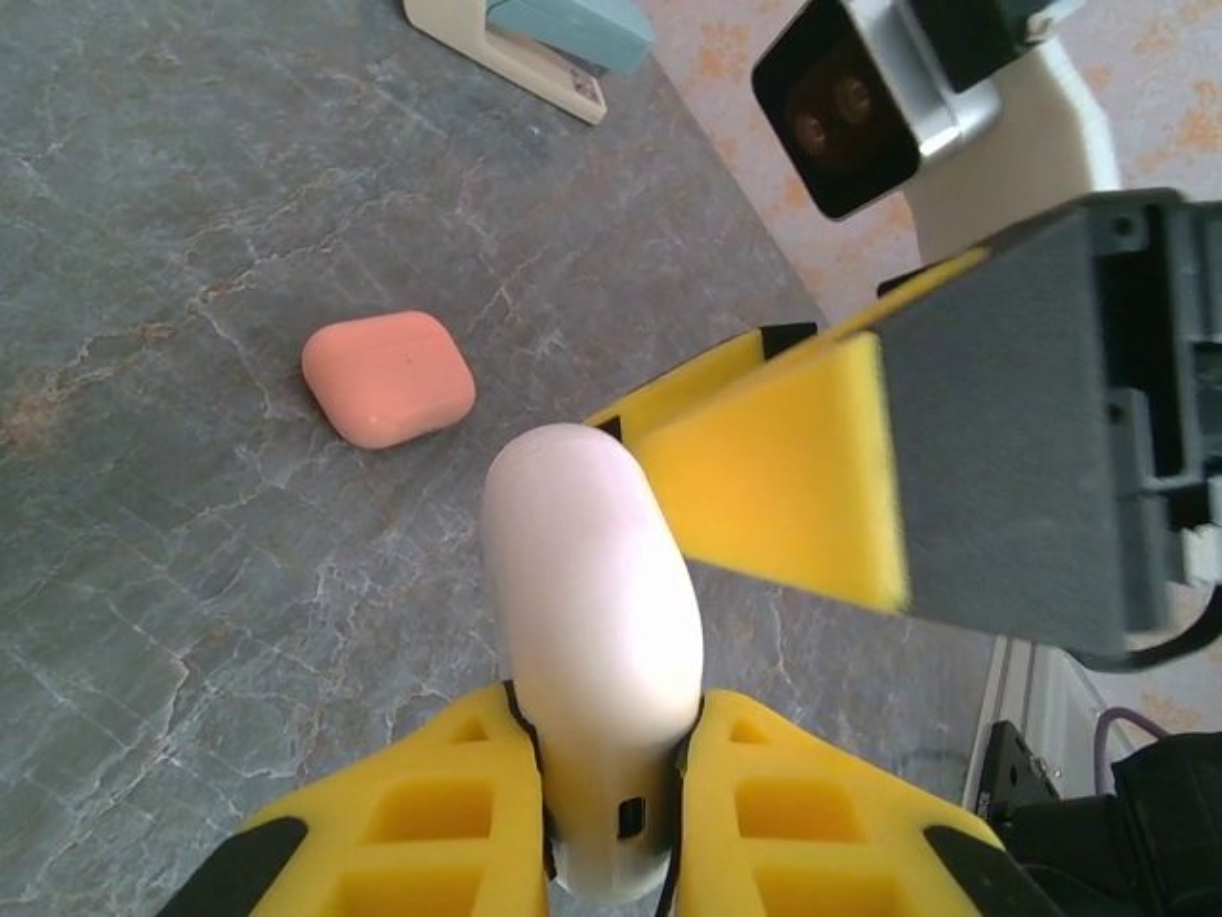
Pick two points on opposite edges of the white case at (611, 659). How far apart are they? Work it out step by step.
Actual span ≈ 2.1 cm
Opposite edges: (510, 678), (704, 643)
Span in pixels = √((704 - 510)² + (678 - 643)²) = 197 px
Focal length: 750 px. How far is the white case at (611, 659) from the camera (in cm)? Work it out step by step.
Depth = focal length · actual span / span in pixels = 750 · 2.1 / 197 = 8.0 cm
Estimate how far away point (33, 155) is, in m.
0.221
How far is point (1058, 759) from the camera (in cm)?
53.8
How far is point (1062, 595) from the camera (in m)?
0.097
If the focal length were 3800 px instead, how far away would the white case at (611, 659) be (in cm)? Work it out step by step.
Depth = focal length · actual span / span in pixels = 3800 · 2.1 / 197 = 40.5 cm
